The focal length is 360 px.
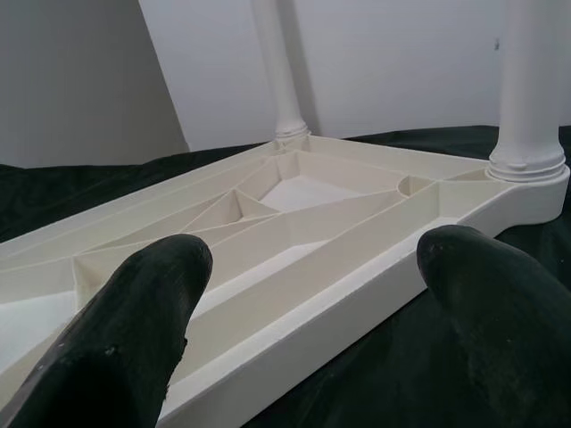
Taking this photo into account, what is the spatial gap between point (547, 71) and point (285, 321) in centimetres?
23.8

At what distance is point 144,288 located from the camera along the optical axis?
7.0 centimetres

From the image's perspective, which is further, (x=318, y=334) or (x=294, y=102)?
(x=294, y=102)

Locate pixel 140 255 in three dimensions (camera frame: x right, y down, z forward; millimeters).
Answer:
(-32, 10, 80)

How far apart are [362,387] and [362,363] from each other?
0.014 metres

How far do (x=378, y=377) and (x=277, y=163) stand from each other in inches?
13.15

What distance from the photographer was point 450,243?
3.53 inches

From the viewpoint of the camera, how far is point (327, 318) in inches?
7.45

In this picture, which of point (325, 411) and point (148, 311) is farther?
point (325, 411)

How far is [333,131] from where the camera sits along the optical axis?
1.970ft

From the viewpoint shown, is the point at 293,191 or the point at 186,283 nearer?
the point at 186,283

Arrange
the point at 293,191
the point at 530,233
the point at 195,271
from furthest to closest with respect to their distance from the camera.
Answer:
the point at 293,191
the point at 530,233
the point at 195,271

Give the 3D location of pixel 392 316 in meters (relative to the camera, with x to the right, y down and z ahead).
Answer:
(0.063, 0.063, 0.215)

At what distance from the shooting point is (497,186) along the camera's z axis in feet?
0.857

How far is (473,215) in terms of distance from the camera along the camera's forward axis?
0.776 ft

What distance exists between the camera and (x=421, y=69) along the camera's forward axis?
511 mm

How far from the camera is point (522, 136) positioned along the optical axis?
0.260m

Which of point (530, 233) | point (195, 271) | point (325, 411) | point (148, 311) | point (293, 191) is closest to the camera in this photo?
point (148, 311)

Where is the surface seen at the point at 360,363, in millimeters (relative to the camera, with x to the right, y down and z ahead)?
(39, 80, 189)

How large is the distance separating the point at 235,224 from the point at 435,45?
1.310 ft

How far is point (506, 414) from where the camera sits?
0.218 ft

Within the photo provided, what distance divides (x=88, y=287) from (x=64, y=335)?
9.89 inches

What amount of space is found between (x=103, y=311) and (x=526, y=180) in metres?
0.288
